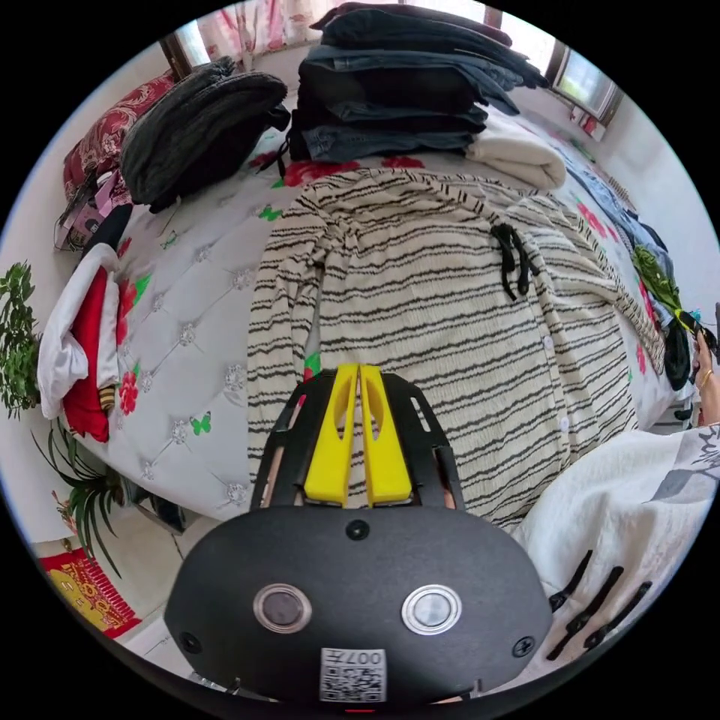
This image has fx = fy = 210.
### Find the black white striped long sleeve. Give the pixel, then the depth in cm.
(442, 315), 23.4 cm

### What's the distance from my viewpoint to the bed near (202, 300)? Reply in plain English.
Looks like 26.2 cm.

